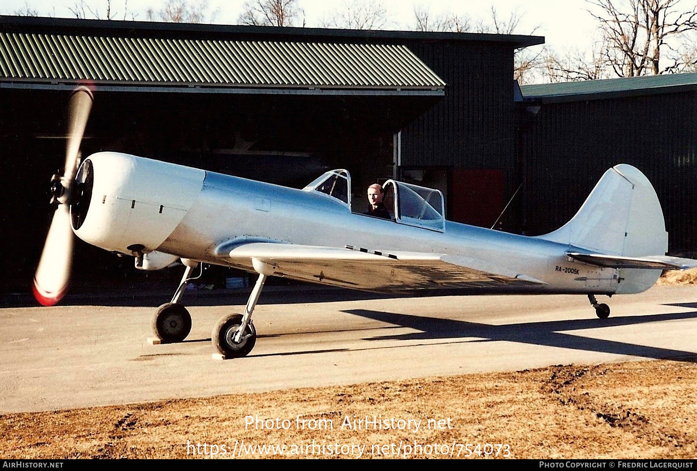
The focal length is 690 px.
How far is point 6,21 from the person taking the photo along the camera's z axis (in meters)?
15.0

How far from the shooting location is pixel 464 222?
19562mm

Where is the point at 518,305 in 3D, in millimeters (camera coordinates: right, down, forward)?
(3167, 1312, 12930)

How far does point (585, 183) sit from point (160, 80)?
12.9 m

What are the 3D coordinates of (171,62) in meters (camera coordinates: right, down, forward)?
(-3.90, -3.81, 15.27)

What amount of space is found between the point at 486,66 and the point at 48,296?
1287 cm

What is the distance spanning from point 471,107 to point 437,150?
158cm

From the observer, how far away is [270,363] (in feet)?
25.3

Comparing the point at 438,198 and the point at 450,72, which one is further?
the point at 450,72

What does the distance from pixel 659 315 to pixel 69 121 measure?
508 inches

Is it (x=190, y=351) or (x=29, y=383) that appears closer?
(x=29, y=383)

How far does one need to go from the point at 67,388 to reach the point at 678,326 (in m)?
8.55

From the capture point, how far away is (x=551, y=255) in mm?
10414

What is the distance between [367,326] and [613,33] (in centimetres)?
4493

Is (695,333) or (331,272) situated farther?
(695,333)

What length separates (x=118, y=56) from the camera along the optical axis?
15.2 meters

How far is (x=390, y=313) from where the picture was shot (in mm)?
11898

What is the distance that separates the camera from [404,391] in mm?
6355

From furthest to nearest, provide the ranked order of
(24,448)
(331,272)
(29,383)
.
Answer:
(331,272) → (29,383) → (24,448)

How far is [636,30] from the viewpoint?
47.4 m

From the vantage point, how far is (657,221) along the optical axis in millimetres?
11578

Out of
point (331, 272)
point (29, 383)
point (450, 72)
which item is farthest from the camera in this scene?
point (450, 72)

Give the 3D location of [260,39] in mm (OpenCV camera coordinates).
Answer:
(-2192, -4899, 17344)
